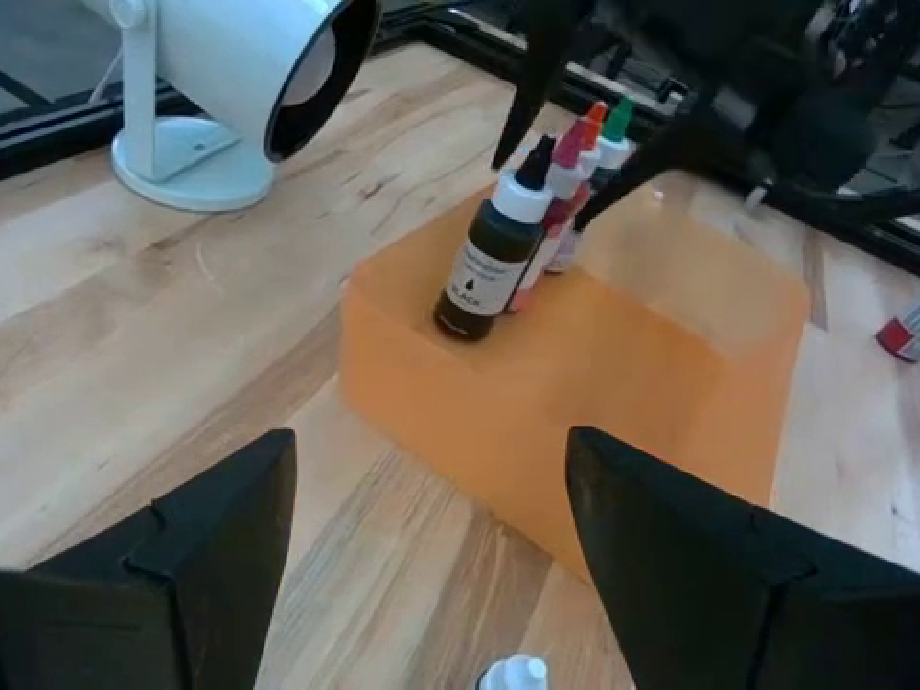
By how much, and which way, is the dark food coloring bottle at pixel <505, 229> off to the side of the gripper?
Close to 5.2 cm to the right.

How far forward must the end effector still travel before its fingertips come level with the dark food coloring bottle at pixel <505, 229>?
It's 22.0 cm.

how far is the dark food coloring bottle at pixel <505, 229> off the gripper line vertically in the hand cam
About 0.6 cm up.

